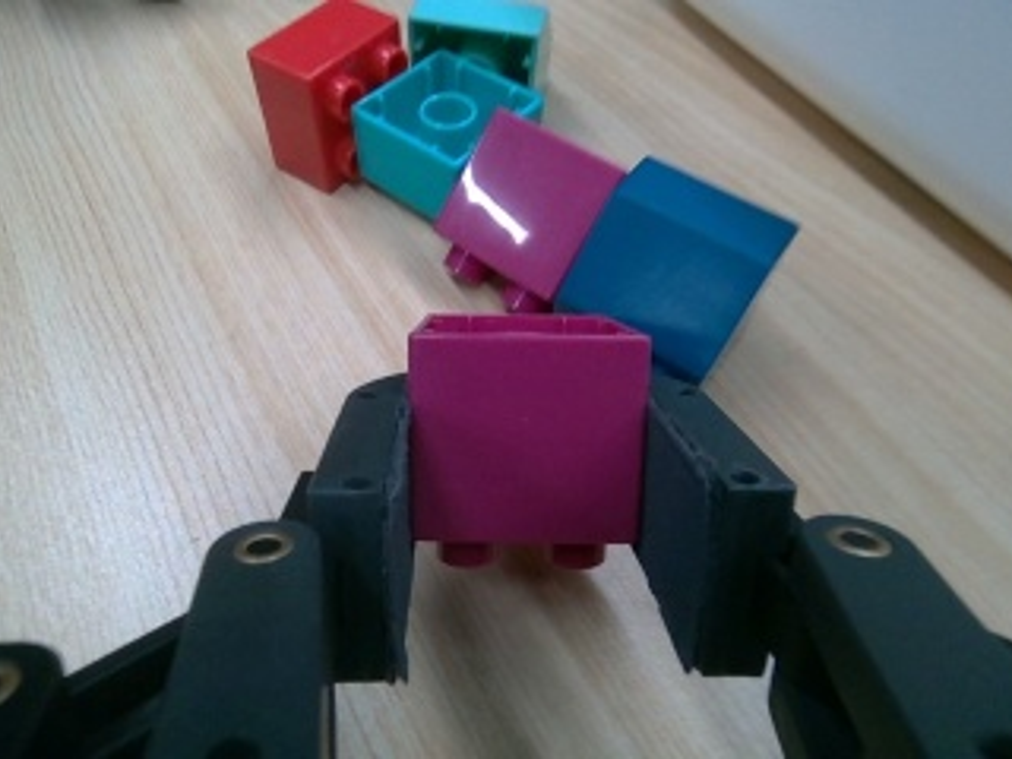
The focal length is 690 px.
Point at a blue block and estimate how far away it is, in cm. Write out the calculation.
Position in the image: (681, 251)
Opposite edges: (599, 221), (747, 306)
Size in pixels = √((747 − 599)² + (306 − 221)²) = 171 px
Physical size ≈ 3.0 cm
Distance = focal length × physical size / size in pixels = 690 × 3.0 / 171 = 12.1 cm
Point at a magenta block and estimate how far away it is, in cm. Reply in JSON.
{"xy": [532, 191], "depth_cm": 13.6}
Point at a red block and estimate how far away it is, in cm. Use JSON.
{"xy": [333, 55], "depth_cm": 15.0}
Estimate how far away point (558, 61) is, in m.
0.204
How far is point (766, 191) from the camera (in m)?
0.173
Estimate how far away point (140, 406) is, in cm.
13.5
